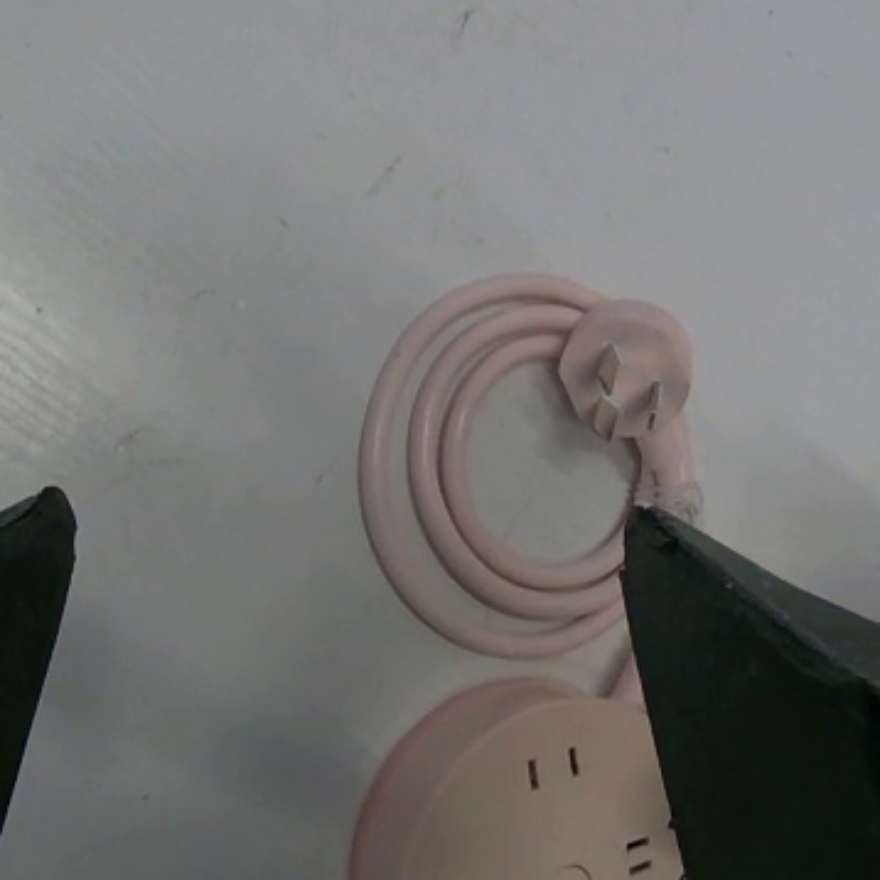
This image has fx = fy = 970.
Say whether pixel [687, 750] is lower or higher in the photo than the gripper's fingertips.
lower
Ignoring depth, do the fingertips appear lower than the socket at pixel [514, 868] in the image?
no
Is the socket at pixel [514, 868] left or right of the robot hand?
right
